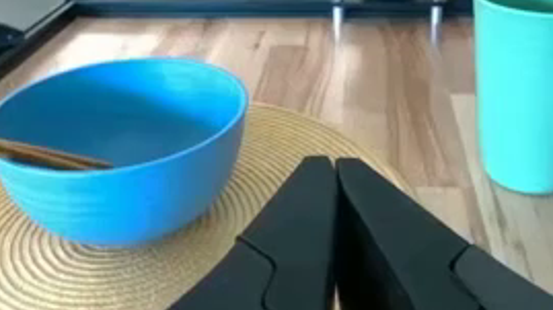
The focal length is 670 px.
Q1. The spot at pixel column 161, row 68 vs the spot at pixel column 327, row 233: how much deeper into the scene is the first? No need to be exact.
A1. My estimate is 0.39 m.

Q2. The spot at pixel column 327, row 50 vs the spot at pixel column 151, row 97: how much deeper into the scene is the first? No need to be exact.
A2. My estimate is 0.21 m.

Q3. The spot at pixel column 508, row 261 vs the spot at pixel column 428, row 263: how much deeper into the scene is the first? No need to be exact.
A3. My estimate is 0.31 m.

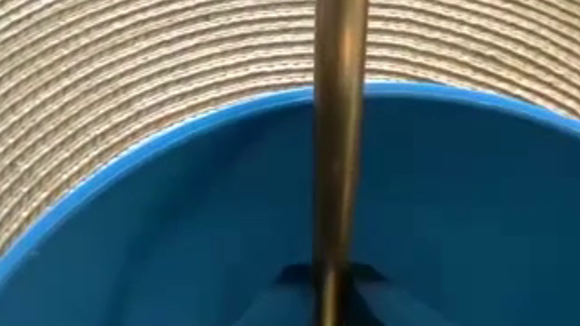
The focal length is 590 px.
Q4. The spot at pixel column 29, row 51 vs the spot at pixel column 153, row 158: how much deeper into the scene is the first? No need to be exact.
A4. My estimate is 0.09 m.

Q5. The spot at pixel column 95, row 124 vs the spot at pixel column 60, row 254: how much deeper into the scene is the first? No need to be exact.
A5. My estimate is 0.08 m.

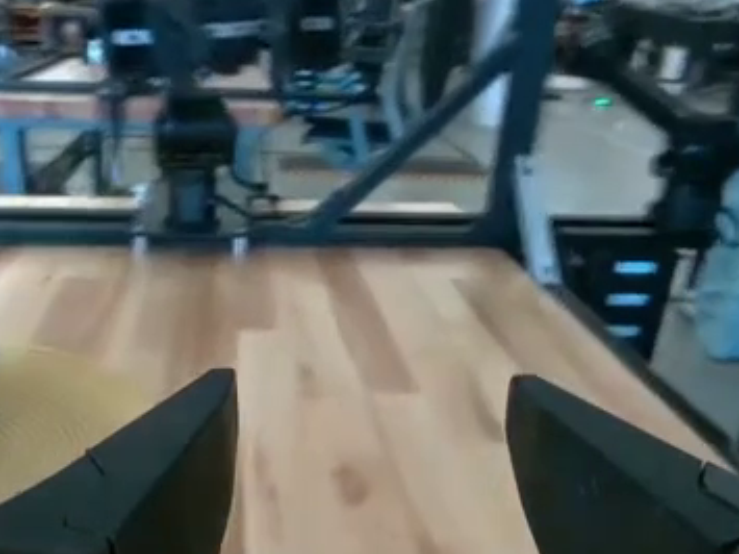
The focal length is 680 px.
Q6. The spot at pixel column 585, row 292 vs the spot at pixel column 617, row 396: how much deeper into the scene is the first? No need to be exact.
A6. My estimate is 0.34 m.

Q7. The spot at pixel column 373, row 175 vs the spot at pixel column 209, row 355: how much deeper into the scene is the first? No need to be exact.
A7. My estimate is 0.27 m.

